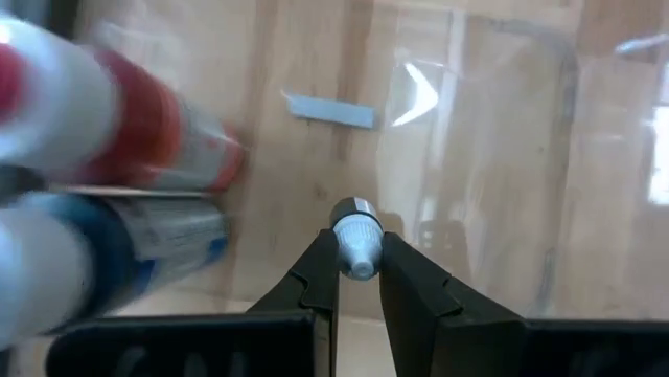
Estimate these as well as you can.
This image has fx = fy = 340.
[request] From this vantage point, how far off is the surface at (445, 272)? I need it in cm.
[reply] 7.7 centimeters
[request] How far would I have to move to get from the surface at (624, 356) to the surface at (580, 138) in a straight line? I need it in cm.
[reply] 14.8 centimeters
[request] Is the surface at (624, 356) nearer to the point the photo was taken from than the surface at (125, 15)? True or false?
[reply] true
[request] how about the surface at (580, 138), is it farther than 8.6 centimeters from the camera
True or false?
[reply] true
[request] Quick check: how far is the surface at (138, 231) from the surface at (319, 296)? I need it in cm.
[reply] 5.6 centimeters
